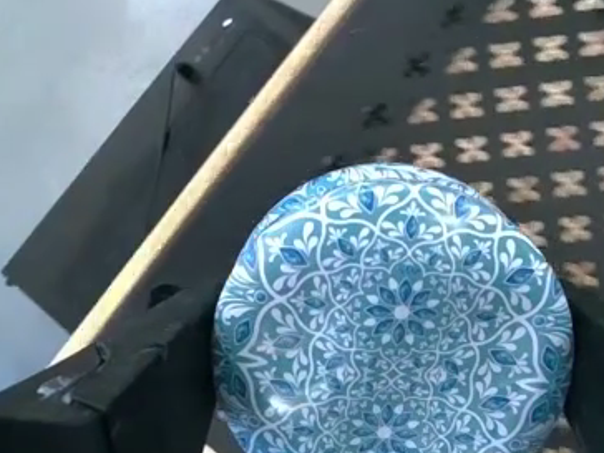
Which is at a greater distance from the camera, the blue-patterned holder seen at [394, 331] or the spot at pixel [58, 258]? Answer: The spot at pixel [58, 258] lies farther out.
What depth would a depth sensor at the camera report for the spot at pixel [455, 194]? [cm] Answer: Somewhere near 8.2 cm.
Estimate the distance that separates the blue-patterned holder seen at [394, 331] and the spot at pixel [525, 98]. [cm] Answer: 19.8 cm or so.
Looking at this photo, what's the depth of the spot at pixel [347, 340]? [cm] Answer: Its depth is about 8.2 cm.
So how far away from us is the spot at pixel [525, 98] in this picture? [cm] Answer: It's roughly 24.0 cm from the lens.
